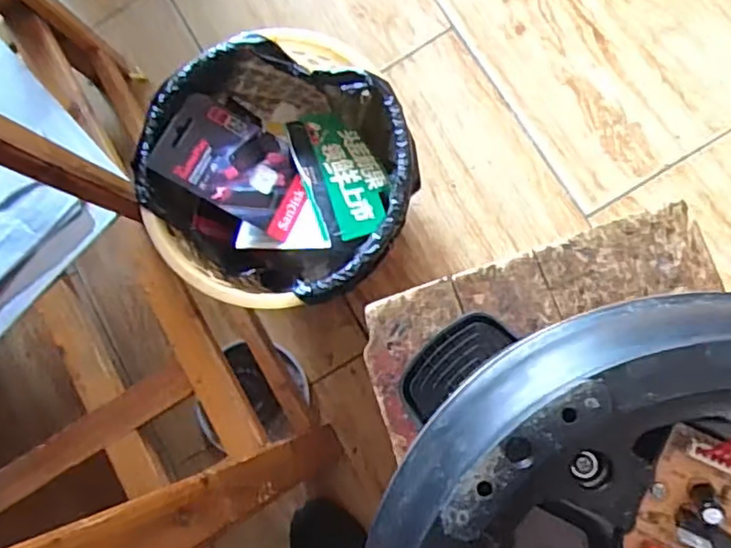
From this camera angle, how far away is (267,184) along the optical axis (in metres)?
0.660

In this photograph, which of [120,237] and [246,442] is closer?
[246,442]

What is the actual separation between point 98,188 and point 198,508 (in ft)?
0.992

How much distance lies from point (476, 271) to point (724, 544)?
23.4cm

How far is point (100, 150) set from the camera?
701mm

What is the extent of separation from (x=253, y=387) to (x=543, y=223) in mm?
414

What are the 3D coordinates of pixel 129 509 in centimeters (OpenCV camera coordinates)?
(-12.4, 12.4, 34.3)

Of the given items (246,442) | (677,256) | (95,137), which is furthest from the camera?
(95,137)

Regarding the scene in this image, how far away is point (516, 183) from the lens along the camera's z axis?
2.670 feet

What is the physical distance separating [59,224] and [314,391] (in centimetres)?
34.9

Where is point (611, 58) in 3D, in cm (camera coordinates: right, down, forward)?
(30.6, -26.8, 81.4)

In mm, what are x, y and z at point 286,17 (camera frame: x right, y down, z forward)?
(-109, -352, 898)

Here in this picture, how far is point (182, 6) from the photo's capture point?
0.917m

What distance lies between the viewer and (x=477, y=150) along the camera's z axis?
0.829m

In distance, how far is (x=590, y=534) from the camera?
0.261 m

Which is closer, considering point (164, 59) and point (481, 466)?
point (481, 466)

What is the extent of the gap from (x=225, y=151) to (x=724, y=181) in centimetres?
57.8

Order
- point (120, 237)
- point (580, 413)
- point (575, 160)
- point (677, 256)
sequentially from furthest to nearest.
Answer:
1. point (120, 237)
2. point (575, 160)
3. point (677, 256)
4. point (580, 413)

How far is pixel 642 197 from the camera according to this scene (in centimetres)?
78.0

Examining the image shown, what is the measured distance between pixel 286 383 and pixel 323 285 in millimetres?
199

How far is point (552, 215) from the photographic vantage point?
79.6 centimetres

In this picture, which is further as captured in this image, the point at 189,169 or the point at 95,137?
the point at 95,137

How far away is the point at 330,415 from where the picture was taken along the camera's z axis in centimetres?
81.4
